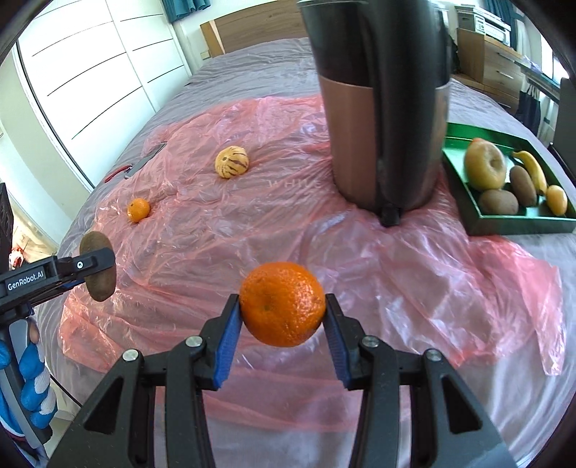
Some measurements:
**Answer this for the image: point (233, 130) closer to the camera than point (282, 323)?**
No.

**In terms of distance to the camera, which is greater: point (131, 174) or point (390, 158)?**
Point (131, 174).

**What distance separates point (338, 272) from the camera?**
~19.3 cm.

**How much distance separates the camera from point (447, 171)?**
~21.9 cm.

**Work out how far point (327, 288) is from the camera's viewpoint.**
~18.7 cm.

